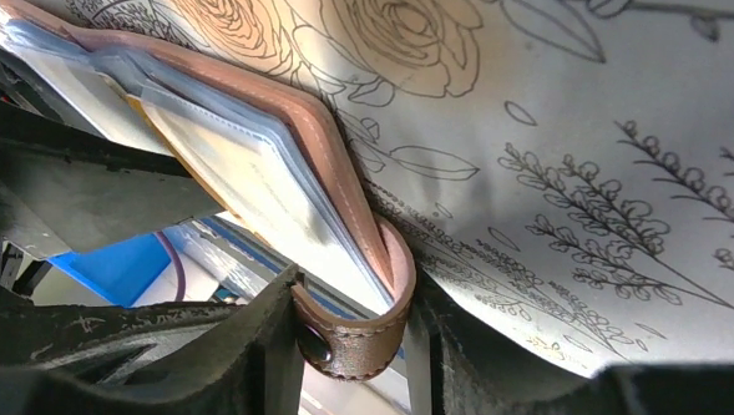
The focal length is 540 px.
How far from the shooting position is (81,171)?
154 mm

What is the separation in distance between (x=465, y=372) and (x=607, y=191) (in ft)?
0.101

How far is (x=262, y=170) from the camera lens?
12.6cm

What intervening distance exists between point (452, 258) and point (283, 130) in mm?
49

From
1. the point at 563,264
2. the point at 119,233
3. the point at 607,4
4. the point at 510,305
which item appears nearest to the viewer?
the point at 607,4

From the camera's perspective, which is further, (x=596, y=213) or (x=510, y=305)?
(x=510, y=305)

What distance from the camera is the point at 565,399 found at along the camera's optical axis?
0.133 feet

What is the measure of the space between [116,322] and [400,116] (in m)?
0.088

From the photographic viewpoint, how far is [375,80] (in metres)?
0.084

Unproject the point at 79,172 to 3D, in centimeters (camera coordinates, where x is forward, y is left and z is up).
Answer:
(15.3, 8.3, 1.0)

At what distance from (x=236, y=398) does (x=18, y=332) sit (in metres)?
0.078

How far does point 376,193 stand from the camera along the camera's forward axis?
0.403 feet

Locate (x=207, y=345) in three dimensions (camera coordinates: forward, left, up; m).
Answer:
(0.088, 0.026, -0.023)

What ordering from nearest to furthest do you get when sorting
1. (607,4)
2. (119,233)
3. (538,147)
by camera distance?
(607,4)
(538,147)
(119,233)

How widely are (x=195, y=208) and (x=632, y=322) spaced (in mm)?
137

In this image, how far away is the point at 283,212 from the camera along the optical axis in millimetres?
144

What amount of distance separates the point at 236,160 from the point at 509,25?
88 mm

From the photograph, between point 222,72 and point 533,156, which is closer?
point 533,156

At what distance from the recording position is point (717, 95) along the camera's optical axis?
50mm

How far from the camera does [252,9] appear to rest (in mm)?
90

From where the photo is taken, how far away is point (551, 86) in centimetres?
6.2

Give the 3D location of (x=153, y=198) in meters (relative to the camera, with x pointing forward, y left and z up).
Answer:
(0.172, 0.069, 0.003)

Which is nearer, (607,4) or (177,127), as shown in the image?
(607,4)
